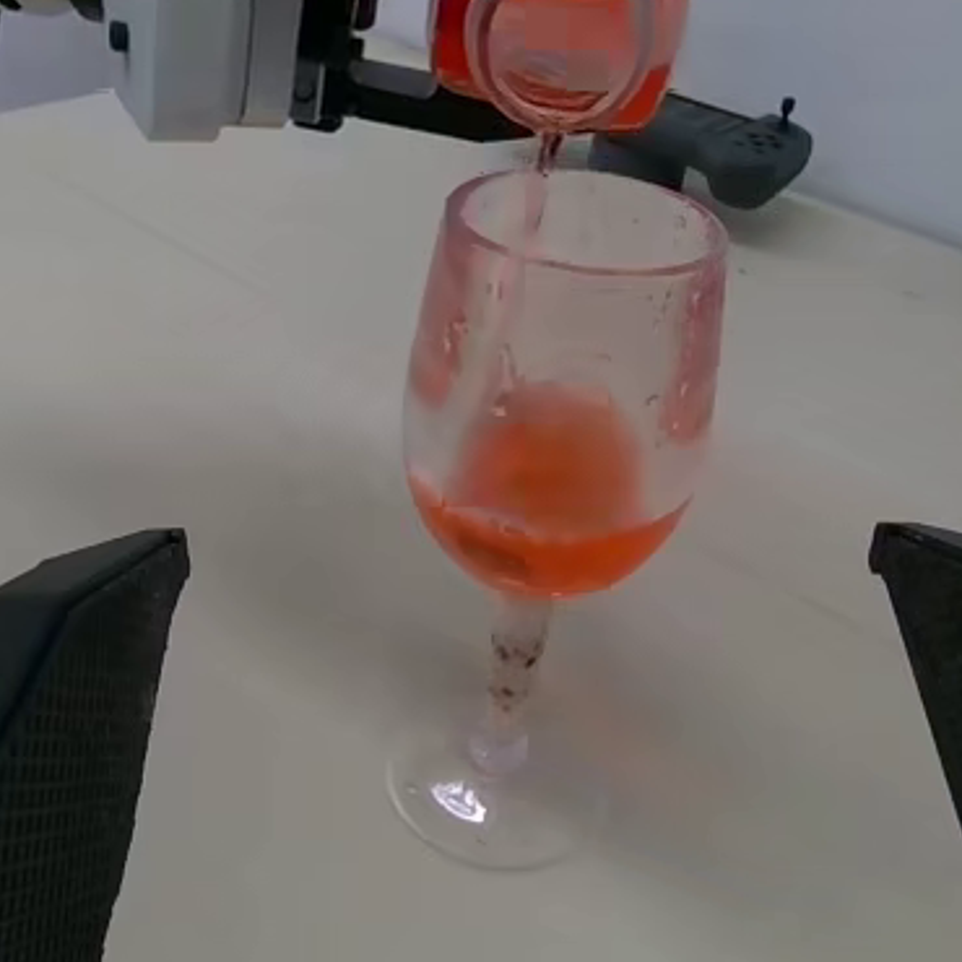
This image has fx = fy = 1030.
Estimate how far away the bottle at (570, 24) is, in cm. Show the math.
Physical span ~ 5.5 cm
Endpoints: (433, 4), (680, 41)
Span in the image = sqrt((680 - 433)**2 + (41 - 4)**2) = 250 px
Distance from the camera = focal length * physical span / span in the image = 1030 * 5.5 / 250 = 22.7 cm
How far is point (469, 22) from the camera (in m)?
0.22
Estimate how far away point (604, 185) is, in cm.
22.2
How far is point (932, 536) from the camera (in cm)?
9.6
